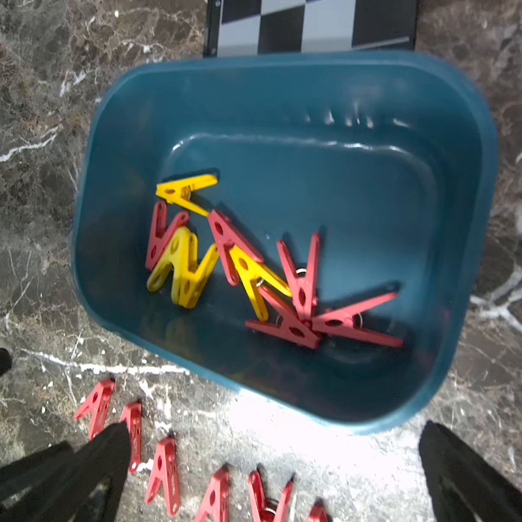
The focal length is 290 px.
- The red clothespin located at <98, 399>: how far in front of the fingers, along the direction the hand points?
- Depth-wise, along the approach, the red clothespin located at <98, 399> lies in front of the fingers by 13.2 cm.
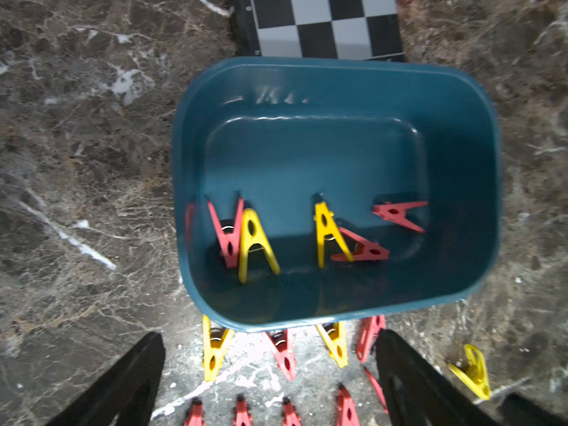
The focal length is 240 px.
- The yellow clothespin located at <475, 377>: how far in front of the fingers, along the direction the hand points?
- Depth-wise, along the approach, the yellow clothespin located at <475, 377> lies in front of the fingers by 9.0 cm.
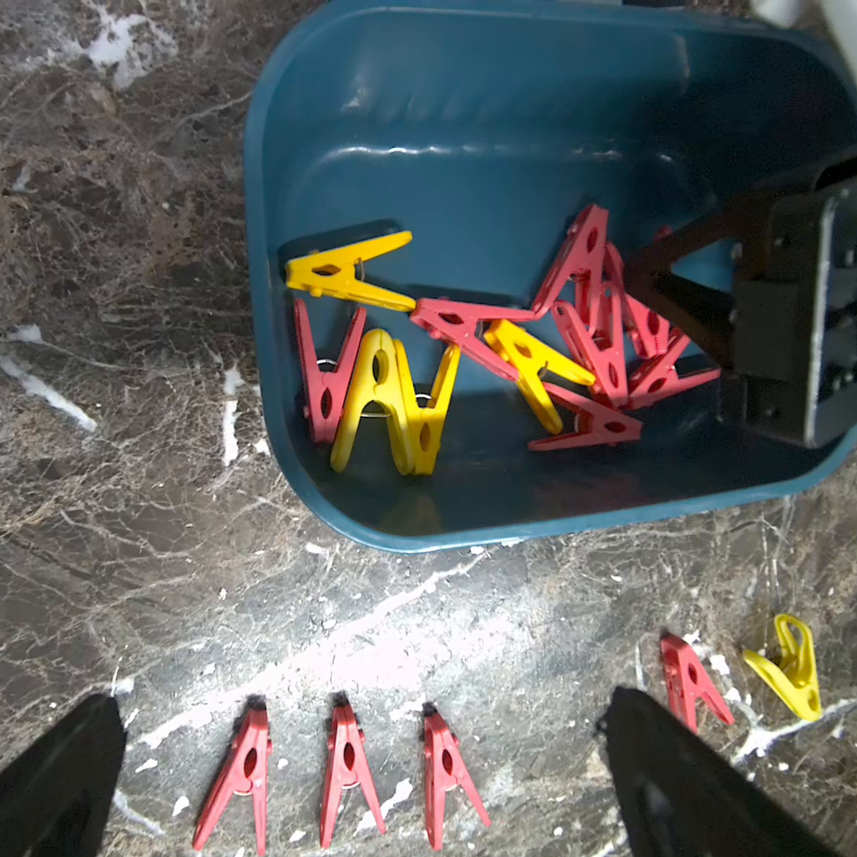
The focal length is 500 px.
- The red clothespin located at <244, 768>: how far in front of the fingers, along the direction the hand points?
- Depth-wise, along the approach, the red clothespin located at <244, 768> lies in front of the fingers by 6.5 cm.
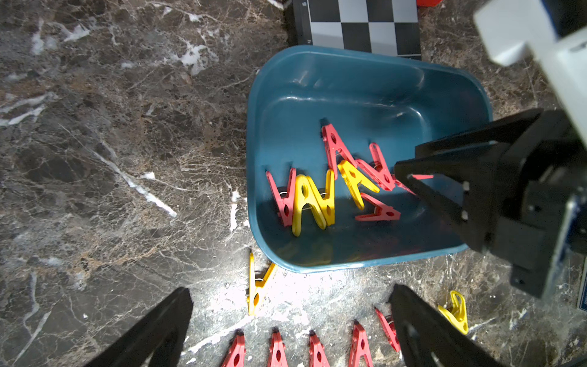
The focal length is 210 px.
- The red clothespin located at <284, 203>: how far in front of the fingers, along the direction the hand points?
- Depth-wise, along the approach, the red clothespin located at <284, 203> lies in front of the fingers by 11.2 cm.
